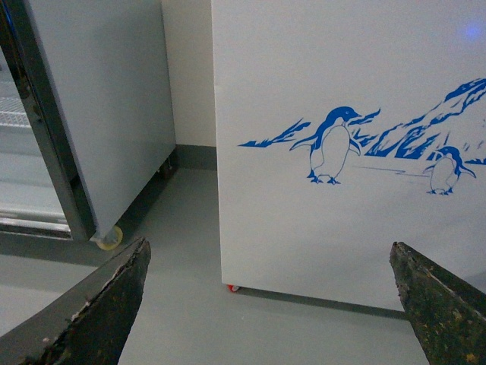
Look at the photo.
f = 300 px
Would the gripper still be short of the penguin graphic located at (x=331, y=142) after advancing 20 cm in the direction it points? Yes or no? yes
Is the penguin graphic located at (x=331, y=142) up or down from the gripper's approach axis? down
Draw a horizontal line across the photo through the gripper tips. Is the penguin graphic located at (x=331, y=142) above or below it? above
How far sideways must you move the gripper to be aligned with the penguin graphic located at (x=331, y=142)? 12 cm to the right
